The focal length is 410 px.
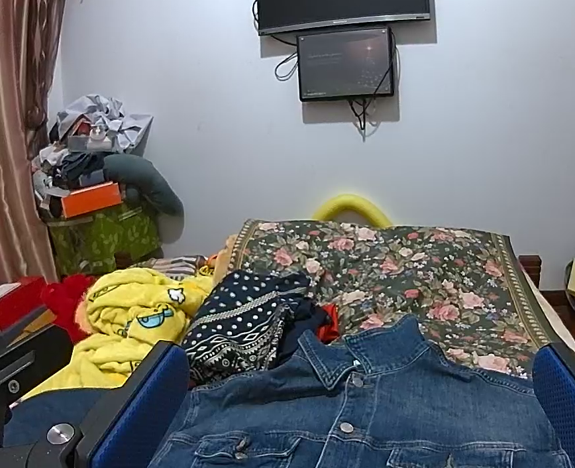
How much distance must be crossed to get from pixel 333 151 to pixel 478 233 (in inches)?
33.96

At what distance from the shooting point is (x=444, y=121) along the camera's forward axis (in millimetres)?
1534

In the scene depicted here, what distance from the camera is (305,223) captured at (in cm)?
109.4

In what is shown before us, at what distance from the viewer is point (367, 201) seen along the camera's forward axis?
5.705 ft

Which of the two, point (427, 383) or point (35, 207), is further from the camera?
point (35, 207)

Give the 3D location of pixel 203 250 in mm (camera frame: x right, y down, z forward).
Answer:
(-438, 86, 2077)

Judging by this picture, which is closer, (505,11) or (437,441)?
(437,441)

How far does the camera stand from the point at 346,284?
0.92m

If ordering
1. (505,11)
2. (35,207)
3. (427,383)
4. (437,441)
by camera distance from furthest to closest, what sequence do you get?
(35,207) → (505,11) → (427,383) → (437,441)

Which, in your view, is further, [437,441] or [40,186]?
[40,186]

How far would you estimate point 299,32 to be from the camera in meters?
1.58

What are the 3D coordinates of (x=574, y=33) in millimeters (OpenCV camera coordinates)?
(1151, -850, 1226)

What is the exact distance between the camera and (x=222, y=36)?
1.73 metres

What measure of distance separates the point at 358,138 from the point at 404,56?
15.78 inches

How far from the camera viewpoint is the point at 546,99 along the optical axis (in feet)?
4.45

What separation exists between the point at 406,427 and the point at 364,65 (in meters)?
1.41

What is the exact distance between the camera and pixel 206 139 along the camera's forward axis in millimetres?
1898

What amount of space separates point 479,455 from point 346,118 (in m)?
1.50

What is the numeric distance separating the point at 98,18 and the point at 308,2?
1.27m

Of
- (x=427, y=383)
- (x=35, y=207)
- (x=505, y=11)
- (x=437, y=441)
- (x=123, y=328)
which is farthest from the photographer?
(x=35, y=207)

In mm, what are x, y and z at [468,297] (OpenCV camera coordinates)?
(373, 135, 781)

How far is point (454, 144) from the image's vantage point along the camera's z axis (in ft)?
5.08

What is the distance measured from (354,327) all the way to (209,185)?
141.6 cm
